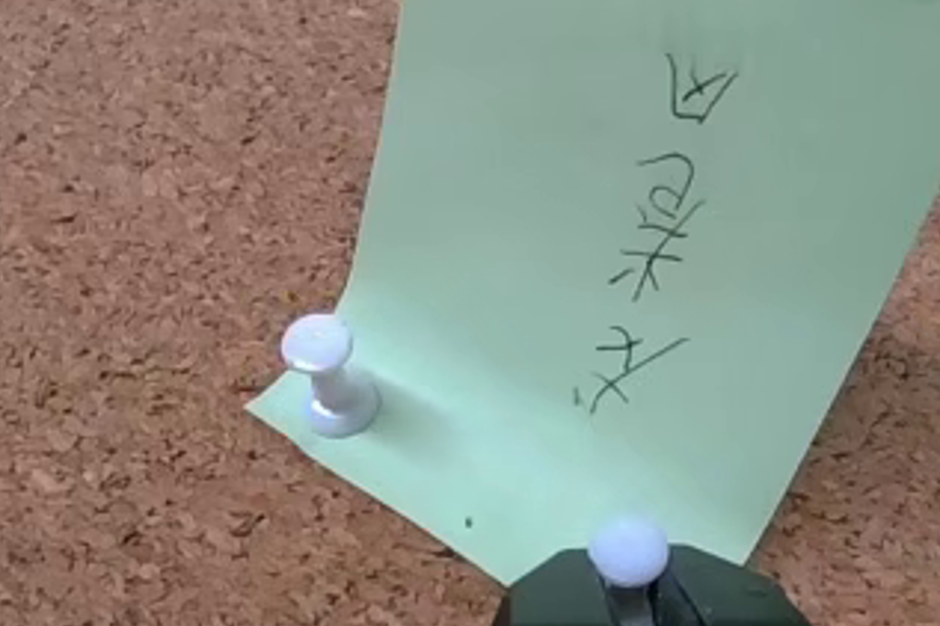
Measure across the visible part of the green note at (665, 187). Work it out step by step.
True span ≈ 4.8 cm
Edge pixels: (393, 81), (893, 277)
Span in the image = √((893 - 393)² + (277 - 81)²) = 537 px
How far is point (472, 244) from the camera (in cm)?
11.1
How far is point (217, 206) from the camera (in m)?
0.135
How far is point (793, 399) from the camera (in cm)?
10.1
